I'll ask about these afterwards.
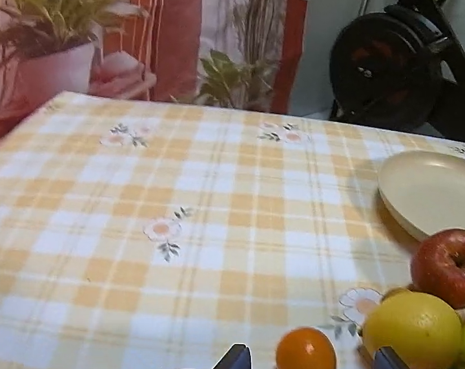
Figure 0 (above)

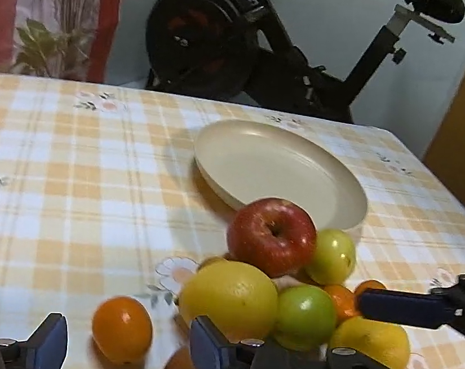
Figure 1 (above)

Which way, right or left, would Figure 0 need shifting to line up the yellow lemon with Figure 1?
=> left
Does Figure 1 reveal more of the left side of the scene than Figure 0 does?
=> no
